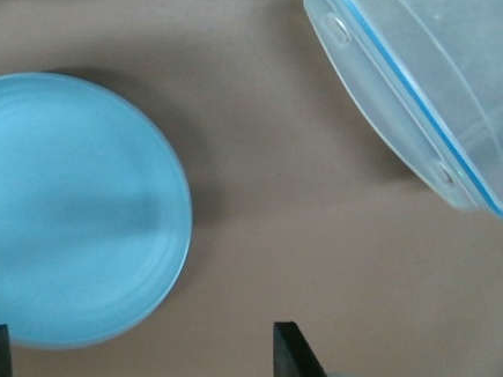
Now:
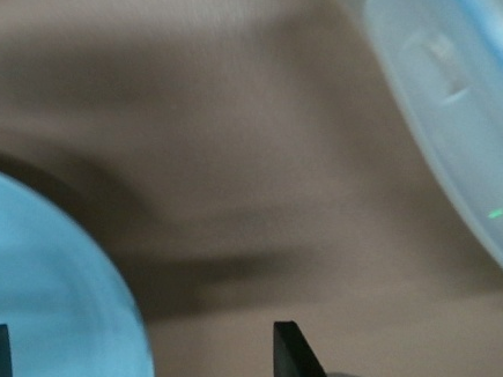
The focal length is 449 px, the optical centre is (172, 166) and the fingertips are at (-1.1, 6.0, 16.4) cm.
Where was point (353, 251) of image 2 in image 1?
[312, 151]
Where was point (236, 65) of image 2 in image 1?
[244, 34]
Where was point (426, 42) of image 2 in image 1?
[333, 17]
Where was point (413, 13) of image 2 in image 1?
[325, 3]
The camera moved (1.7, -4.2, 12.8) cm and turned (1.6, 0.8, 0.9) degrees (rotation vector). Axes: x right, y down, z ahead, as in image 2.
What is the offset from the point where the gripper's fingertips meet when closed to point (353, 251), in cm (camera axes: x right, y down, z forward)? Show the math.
Same point in image 1: (312, 151)
Lens distortion: small
Without the rotation = (312, 151) rotated by (-1.6, -0.8, -0.9) degrees = (305, 161)
Disparity in y = 161 - 251 = -90 px
Pixels from centre = 161 - 166 = -5 px
Depth = (focal length * move down - pixels from centre * move ahead) / disparity = (449 * (-4.2) - (-5) * 12.8) / (-90) = (-1885.8 - (-64)) / (-90) = -1821.8 / (-90) = 20.2 cm
Right of the camera = (x - centre x) * depth / focal length = (353 - 172) * 20.2 / 449 = 8.1 cm
Down from the camera = (y - centre y) * depth / focal length = (251 - 166) * 20.2 / 449 = 3.8 cm
Offset = (right, down, depth) - fingertips = (8.1, 3.8, 20.2) - (-1.1, 6.0, 16.4) = (9.2, -2.2, 3.8) cm
Between the fingers? no
